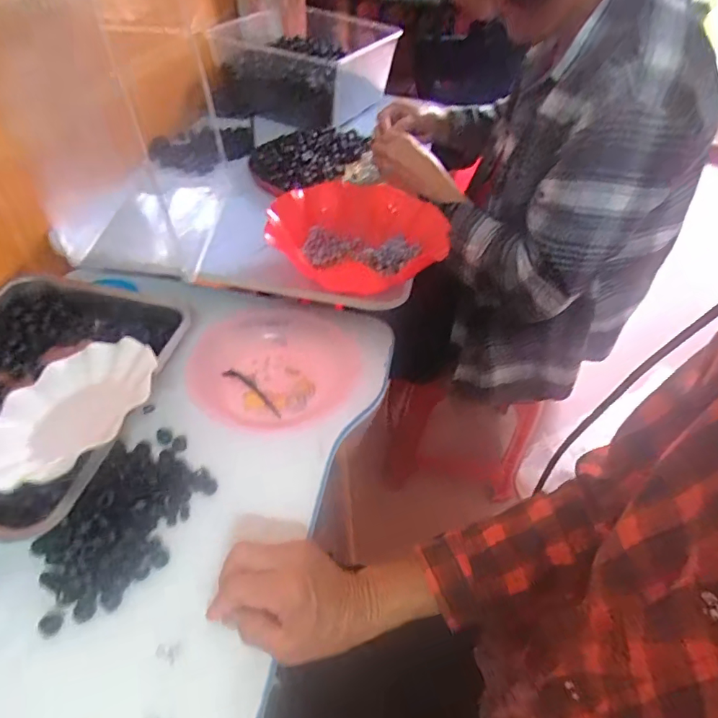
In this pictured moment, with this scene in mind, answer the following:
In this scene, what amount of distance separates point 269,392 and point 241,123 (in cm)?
70.8

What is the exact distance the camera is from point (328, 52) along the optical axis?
116.8 cm

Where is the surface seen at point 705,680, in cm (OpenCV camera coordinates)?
(15.6, 14.5, 21.8)

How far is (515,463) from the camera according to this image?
1.189 meters

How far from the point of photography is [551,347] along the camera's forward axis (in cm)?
79.6

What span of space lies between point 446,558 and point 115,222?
63.9 centimetres

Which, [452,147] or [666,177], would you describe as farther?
[452,147]

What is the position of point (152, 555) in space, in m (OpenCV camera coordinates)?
(-0.184, 0.175, 0.431)

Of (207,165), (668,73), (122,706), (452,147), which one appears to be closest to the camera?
(122,706)

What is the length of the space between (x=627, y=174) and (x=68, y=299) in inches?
27.47

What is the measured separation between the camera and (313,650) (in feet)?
1.220

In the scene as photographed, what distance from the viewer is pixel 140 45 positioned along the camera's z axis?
0.874m

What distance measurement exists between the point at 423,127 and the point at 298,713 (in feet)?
2.969

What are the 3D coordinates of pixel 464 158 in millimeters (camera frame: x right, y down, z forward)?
(216, -408, 986)

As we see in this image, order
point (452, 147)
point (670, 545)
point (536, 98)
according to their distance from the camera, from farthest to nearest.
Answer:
point (452, 147) > point (536, 98) > point (670, 545)

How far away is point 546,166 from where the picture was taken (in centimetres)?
62.1

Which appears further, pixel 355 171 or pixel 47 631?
pixel 355 171

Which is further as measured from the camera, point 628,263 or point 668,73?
point 628,263

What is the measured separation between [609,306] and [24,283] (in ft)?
2.702

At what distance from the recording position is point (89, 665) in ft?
1.204

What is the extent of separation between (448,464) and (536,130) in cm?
74.2

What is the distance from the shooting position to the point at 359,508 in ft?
3.656

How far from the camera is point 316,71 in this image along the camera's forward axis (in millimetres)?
987
